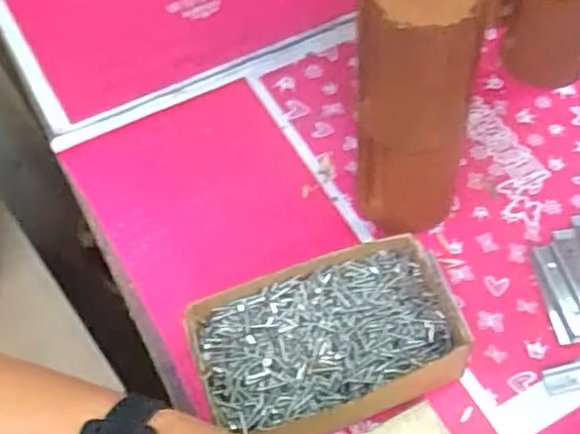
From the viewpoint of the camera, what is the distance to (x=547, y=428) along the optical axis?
1.431 ft

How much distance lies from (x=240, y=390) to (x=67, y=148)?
28.3cm

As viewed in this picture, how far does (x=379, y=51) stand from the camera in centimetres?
40.8

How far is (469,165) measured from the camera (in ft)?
1.88

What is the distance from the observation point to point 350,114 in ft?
1.99

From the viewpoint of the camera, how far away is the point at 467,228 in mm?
534

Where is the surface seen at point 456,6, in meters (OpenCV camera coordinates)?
(0.094, -0.118, 0.390)

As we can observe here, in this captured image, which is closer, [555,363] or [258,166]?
[555,363]

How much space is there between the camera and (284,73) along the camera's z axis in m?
0.65

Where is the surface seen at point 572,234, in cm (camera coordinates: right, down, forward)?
(22.2, 1.4, 51.7)

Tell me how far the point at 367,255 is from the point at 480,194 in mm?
132

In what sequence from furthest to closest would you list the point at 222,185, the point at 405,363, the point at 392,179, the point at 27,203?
the point at 27,203, the point at 222,185, the point at 392,179, the point at 405,363

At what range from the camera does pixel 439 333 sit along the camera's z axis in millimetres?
448

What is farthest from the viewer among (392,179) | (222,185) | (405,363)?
(222,185)

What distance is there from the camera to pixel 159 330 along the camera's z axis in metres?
0.50

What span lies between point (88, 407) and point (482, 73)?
46.3cm

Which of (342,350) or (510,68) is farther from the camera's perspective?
(510,68)

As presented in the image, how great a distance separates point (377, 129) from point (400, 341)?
0.14 metres

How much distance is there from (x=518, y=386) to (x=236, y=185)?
278mm

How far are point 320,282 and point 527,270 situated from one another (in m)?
0.16

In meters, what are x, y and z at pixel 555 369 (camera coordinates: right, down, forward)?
(0.187, 0.107, 0.456)

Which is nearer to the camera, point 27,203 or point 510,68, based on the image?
point 510,68

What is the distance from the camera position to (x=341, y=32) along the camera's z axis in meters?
0.66
